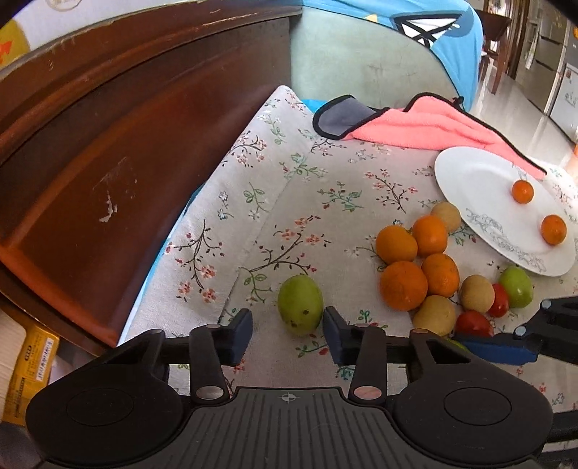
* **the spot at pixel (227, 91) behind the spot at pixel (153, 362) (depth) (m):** 0.142
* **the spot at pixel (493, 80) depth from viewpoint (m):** 1.605
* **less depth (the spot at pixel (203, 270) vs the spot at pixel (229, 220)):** spot at pixel (203, 270)
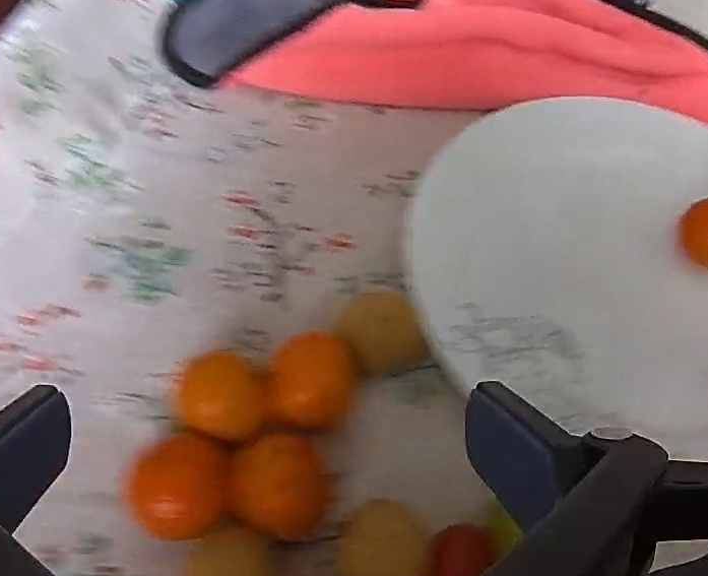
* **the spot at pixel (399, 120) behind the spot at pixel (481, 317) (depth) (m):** 0.080
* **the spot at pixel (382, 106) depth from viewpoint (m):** 0.352
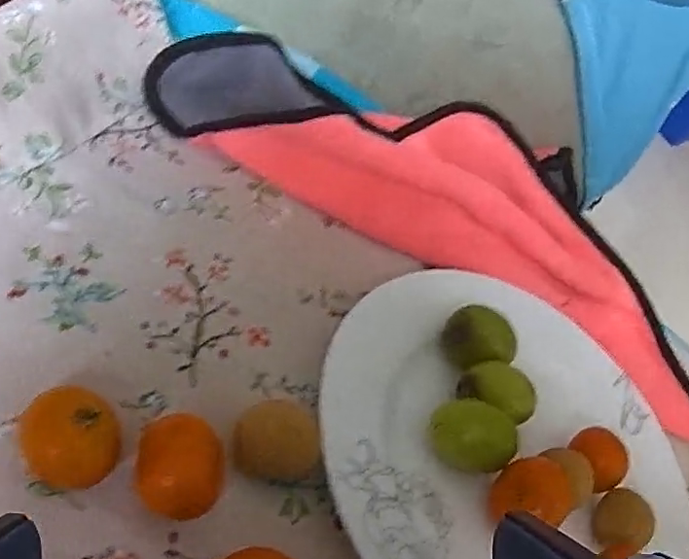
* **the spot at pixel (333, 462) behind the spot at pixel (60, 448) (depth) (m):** 0.050
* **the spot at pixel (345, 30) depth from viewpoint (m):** 0.439
